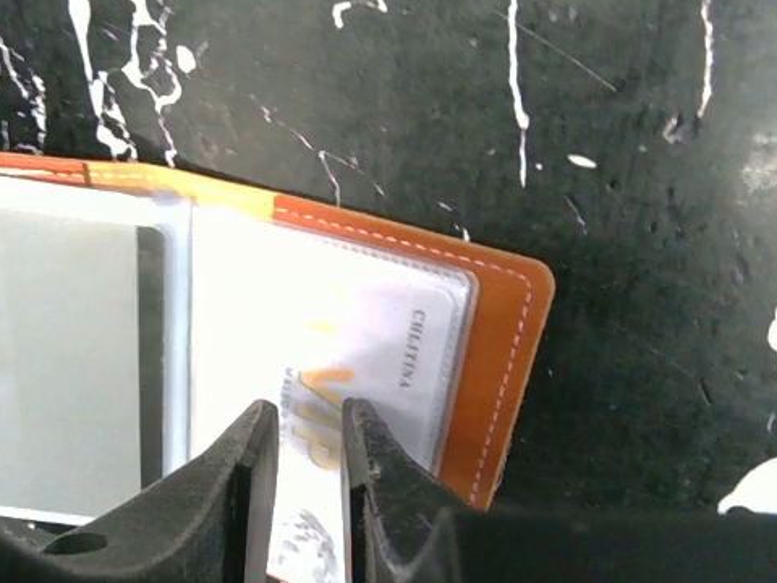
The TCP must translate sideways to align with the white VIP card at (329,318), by 0.5 cm right.
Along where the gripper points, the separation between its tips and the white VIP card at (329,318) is 1.4 cm.
